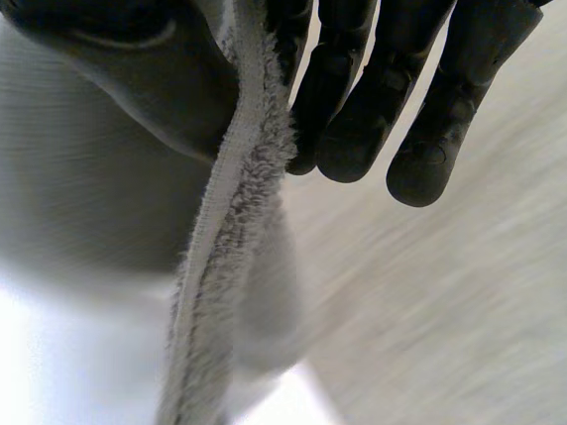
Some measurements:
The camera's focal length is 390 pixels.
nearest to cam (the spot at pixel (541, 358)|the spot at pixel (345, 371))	the spot at pixel (541, 358)
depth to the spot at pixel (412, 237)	55.3 cm
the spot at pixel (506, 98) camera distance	52.5 cm
